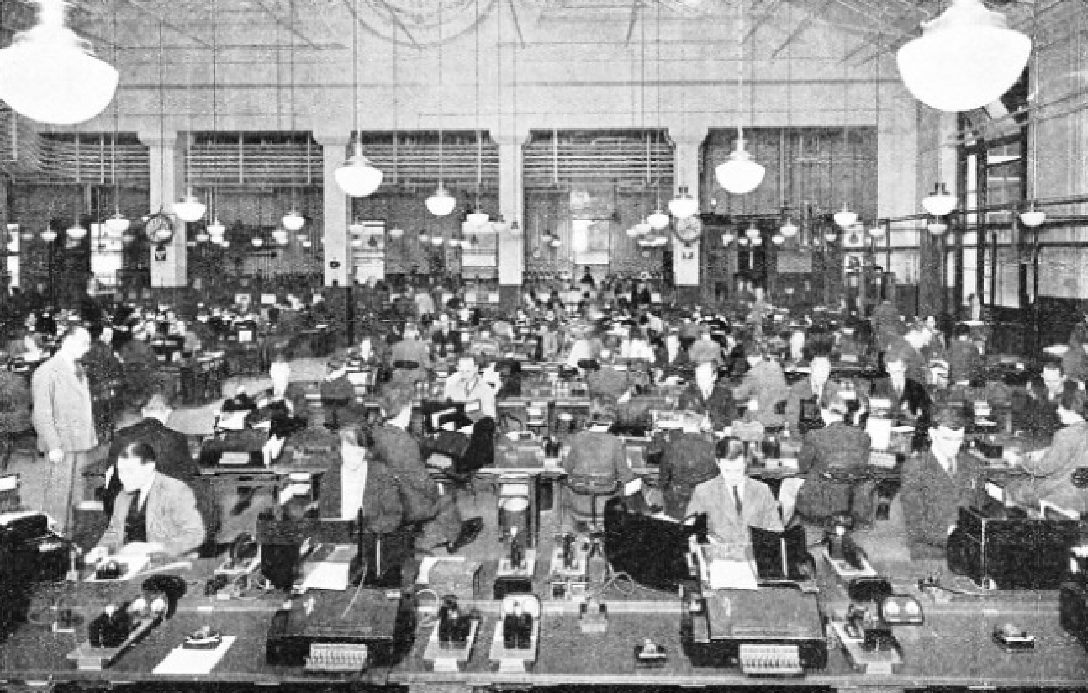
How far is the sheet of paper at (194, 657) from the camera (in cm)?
409.4
